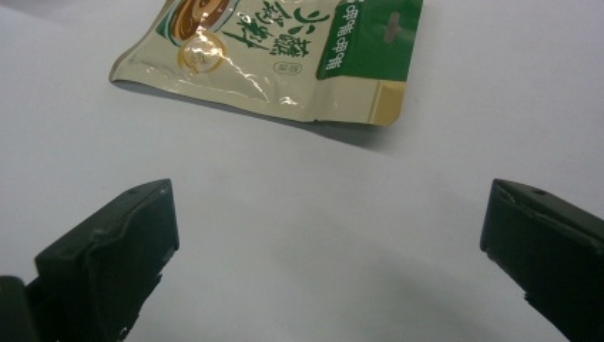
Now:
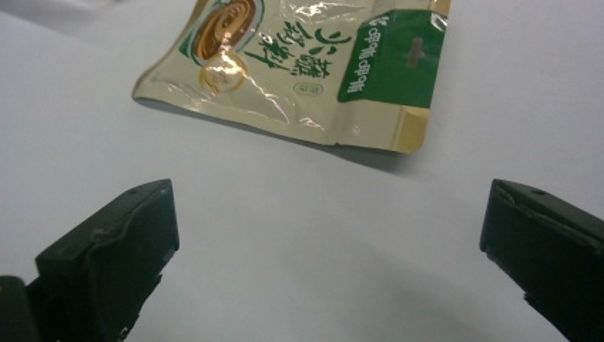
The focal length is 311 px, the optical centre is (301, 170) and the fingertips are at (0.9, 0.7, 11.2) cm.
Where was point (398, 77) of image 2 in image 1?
[375, 53]
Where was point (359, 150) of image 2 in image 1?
[338, 125]
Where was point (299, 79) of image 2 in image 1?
[279, 58]
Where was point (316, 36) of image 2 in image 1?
[295, 16]
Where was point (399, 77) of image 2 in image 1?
[376, 53]
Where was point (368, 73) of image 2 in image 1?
[345, 50]
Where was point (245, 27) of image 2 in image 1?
[223, 7]
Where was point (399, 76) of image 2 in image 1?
[376, 51]
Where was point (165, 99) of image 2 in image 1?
[143, 80]
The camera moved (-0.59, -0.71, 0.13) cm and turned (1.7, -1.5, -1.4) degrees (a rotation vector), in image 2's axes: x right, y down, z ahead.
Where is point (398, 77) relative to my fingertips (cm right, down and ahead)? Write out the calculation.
In image 1: (375, 53)
Lens distortion: small
Corrected for the turn = (375, 53) rotated by (-1.7, 1.5, 1.4) degrees = (386, 65)
Disparity in x = 386 − 398 = -12 px
Pixels from centre = 386 − 301 = 85 px
Depth = (focal length × move right − pixels from centre × move ahead) ÷ disparity = (311 × (-0.59) − 85 × 0.13) ÷ (-12) = (-183.49 − 11.05) ÷ (-12) = -194.54 ÷ (-12) = 16.2 cm
Right of the camera = (x − centre x) × depth ÷ focal length = (398 − 301) × 16.2 ÷ 311 = 5.1 cm
Down from the camera = (y − centre y) × depth ÷ focal length = (77 − 170) × 16.2 ÷ 311 = -4.8 cm
Offset = (right, down, depth) − fingertips = (5.1, -4.8, 16.2) − (0.9, 0.7, 11.2) = (4.2, -5.5, 5.0) cm
Between the fingers? no
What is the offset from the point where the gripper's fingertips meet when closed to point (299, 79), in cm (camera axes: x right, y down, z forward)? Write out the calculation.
In image 1: (279, 58)
Lens distortion: small
Corrected for the turn = (279, 58) rotated by (-1.7, 1.5, 1.4) degrees = (290, 68)
Disparity in y = 68 − 79 = -11 px
Pixels from centre = 68 − 170 = -102 px
Depth = (focal length × move down − pixels from centre × move ahead) ÷ disparity = (311 × (-0.71) − (-102) × 0.13) ÷ (-11) = (-220.81 − (-13.26)) ÷ (-11) = -207.55 ÷ (-11) = 18.9 cm
Right of the camera = (x − centre x) × depth ÷ focal length = (299 − 301) × 18.9 ÷ 311 = -0.1 cm
Down from the camera = (y − centre y) × depth ÷ focal length = (79 − 170) × 18.9 ÷ 311 = -5.5 cm
Offset = (right, down, depth) − fingertips = (-0.1, -5.5, 18.9) − (0.9, 0.7, 11.2) = (-1.0, -6.2, 7.7) cm
Between the fingers? no
